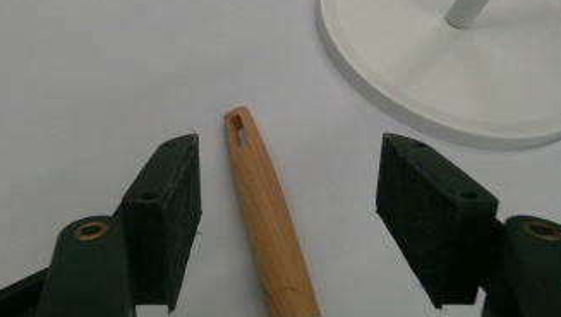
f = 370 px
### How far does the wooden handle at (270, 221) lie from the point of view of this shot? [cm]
~17.2 cm

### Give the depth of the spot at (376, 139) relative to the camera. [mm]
~230 mm

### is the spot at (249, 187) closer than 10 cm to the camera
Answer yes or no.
no

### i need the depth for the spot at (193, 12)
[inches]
~10.4 in

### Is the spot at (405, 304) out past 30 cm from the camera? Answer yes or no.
no

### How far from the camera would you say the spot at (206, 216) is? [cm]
~19.1 cm

